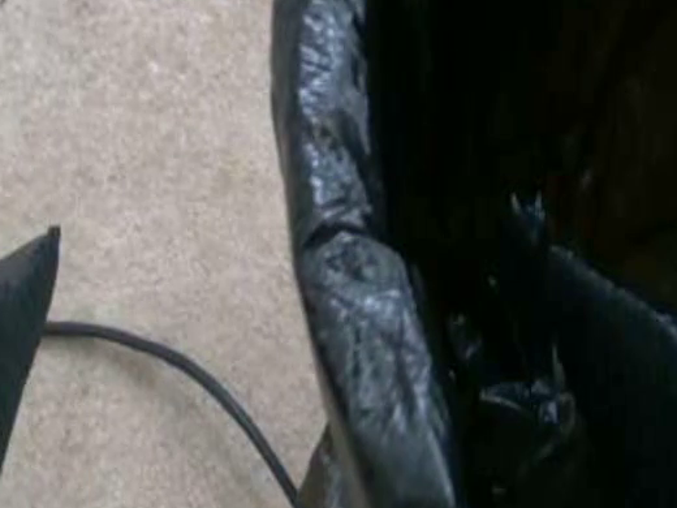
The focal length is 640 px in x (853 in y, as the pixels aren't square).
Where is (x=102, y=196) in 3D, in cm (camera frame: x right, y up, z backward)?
(-15.0, 2.8, -38.8)

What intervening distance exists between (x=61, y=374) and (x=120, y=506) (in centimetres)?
6.8

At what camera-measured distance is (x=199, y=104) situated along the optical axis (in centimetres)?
41.7

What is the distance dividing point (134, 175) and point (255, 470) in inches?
6.37

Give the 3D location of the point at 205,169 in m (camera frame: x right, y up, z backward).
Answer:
(-0.086, 0.040, -0.400)

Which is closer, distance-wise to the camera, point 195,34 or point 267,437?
point 267,437

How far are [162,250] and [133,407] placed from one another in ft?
0.245

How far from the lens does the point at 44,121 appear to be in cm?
40.3

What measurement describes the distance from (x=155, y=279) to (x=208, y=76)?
0.117m

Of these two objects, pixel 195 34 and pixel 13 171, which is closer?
pixel 13 171

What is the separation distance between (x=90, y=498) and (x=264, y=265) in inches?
5.56

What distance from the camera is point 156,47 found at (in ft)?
1.409

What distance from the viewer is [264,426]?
349 mm

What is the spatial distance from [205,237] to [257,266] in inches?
1.40

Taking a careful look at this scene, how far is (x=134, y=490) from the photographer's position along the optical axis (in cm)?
33.2

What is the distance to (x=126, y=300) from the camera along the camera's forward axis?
1.201 ft

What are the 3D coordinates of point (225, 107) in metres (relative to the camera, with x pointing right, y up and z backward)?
(-0.075, 0.073, -0.418)

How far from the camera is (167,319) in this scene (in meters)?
0.365

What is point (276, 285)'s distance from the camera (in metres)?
0.379

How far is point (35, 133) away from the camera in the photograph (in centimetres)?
39.9
